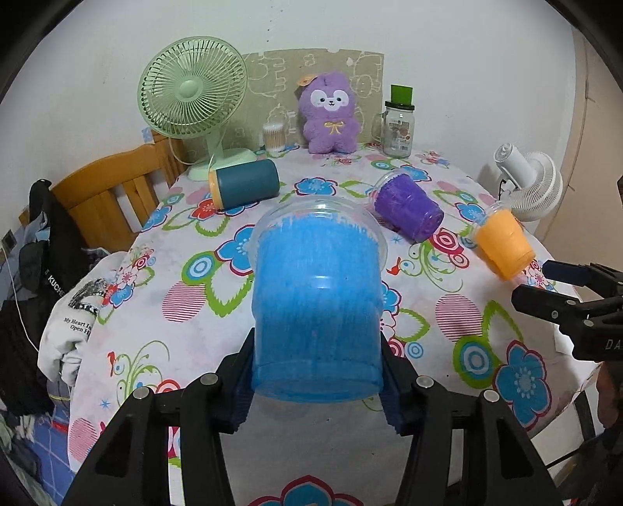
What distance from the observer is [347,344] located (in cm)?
8.0

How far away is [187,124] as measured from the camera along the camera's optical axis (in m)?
0.34

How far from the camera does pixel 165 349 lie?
0.19m

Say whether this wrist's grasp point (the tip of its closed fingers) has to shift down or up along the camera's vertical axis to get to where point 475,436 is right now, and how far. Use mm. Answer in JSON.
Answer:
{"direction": "down", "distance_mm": 18}

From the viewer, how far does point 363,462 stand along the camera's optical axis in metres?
0.13

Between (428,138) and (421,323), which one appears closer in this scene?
(421,323)

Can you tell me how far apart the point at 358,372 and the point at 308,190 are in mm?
363

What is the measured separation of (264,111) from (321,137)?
183 mm

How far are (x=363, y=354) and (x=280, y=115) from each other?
0.65 m

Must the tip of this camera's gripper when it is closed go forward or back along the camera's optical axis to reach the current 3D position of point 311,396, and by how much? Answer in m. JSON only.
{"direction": "back", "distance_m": 0.040}

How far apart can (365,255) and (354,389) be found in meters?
0.06

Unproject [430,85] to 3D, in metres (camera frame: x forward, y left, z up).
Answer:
(0.484, -0.345, 0.553)

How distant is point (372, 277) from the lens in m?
0.10

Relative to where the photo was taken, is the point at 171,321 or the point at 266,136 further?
the point at 266,136

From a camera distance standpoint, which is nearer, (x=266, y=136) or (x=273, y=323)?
(x=273, y=323)

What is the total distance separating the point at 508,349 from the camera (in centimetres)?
17.3

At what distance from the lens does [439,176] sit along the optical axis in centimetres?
44.4

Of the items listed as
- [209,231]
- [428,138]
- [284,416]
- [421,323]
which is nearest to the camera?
[284,416]

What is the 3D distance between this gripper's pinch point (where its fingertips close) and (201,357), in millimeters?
124

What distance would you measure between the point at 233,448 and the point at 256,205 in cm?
33.2

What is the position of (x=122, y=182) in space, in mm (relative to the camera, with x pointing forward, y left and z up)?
(523, 587, 273)

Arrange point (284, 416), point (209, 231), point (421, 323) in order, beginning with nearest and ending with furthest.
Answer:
1. point (284, 416)
2. point (421, 323)
3. point (209, 231)

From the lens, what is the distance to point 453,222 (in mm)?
319

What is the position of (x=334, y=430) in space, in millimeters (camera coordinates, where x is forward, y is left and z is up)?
(147, -15, -116)

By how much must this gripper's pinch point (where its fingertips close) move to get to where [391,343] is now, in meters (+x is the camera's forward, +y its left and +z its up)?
(0.065, -0.068, -0.028)

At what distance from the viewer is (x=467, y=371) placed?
166 millimetres

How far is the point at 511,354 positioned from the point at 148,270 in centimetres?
44.6
